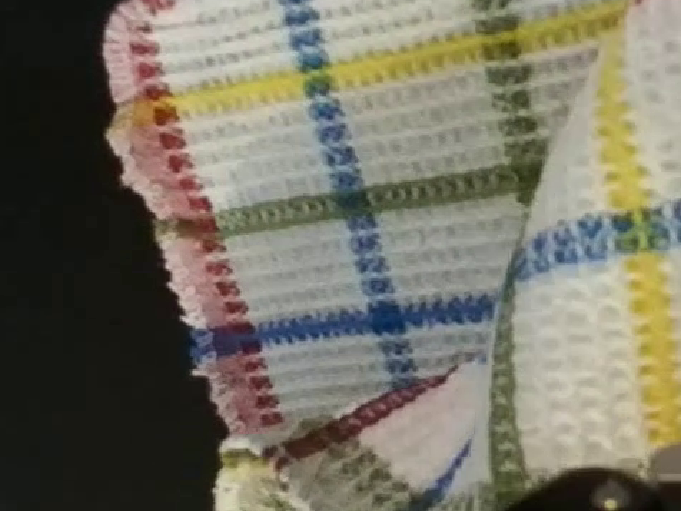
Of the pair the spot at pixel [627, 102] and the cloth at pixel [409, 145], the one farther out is the cloth at pixel [409, 145].
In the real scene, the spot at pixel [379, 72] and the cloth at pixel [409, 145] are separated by 1.6 centimetres, point to point.
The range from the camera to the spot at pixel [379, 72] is 22.5 centimetres.
